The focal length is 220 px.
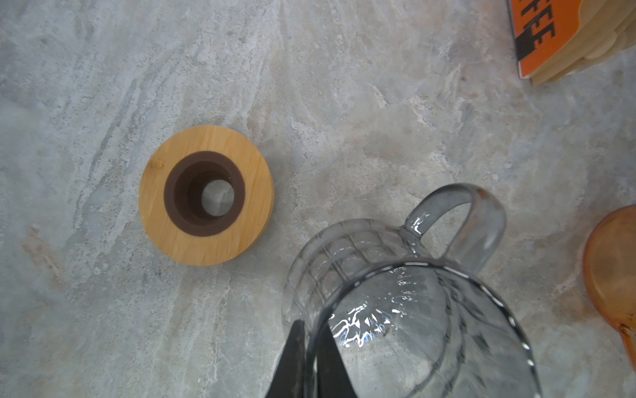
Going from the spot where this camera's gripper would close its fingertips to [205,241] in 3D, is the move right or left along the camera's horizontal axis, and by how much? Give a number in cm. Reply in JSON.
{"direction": "left", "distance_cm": 7.9}

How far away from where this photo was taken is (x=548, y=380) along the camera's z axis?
181 millimetres

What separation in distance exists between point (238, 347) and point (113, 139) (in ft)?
0.666

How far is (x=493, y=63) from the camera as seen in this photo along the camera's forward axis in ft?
0.684

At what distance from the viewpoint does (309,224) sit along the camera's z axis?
193 millimetres

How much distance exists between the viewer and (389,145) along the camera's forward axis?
200 millimetres

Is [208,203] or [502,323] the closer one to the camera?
[502,323]

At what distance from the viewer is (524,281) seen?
188 mm

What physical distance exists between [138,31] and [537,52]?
0.360 m

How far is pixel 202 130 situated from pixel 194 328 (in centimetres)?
15.1

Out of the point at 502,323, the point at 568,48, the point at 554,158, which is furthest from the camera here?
the point at 554,158

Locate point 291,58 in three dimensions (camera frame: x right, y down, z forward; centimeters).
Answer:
(-2.0, -12.7, 20.8)

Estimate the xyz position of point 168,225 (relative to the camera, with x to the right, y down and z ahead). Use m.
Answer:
(-0.107, 0.015, 0.166)

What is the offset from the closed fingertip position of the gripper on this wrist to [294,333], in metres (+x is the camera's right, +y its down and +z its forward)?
(-0.006, -0.006, -0.011)

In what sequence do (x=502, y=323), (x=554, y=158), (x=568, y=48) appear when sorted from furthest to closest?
(x=554, y=158) > (x=568, y=48) > (x=502, y=323)

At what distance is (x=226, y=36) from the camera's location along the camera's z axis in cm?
21.0

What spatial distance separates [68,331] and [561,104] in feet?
1.537

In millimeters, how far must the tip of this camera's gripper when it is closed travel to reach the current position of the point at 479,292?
65

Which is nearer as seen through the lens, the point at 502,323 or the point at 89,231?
the point at 502,323

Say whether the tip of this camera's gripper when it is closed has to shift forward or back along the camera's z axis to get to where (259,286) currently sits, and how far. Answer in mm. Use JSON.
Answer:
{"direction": "forward", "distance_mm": 93}

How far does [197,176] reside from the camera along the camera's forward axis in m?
0.181

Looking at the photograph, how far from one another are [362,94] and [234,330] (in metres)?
0.222

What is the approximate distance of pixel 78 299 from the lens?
0.186 meters

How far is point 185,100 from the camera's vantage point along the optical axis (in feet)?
0.668

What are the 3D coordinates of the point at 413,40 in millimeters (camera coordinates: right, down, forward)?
(95, -145, 210)

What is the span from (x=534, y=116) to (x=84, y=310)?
16.71 inches
